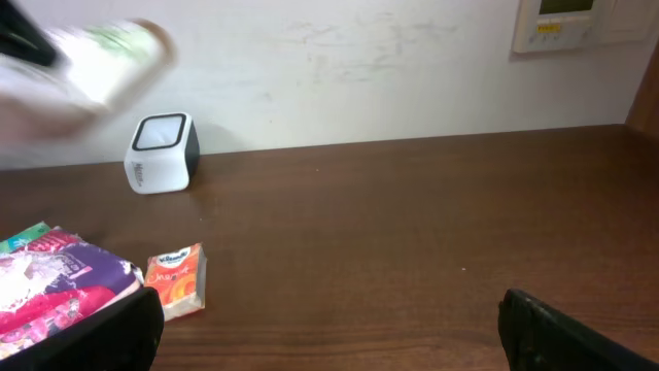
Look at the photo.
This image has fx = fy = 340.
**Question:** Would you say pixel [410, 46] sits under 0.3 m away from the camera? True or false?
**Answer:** False

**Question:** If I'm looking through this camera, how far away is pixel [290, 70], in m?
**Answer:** About 0.566 m

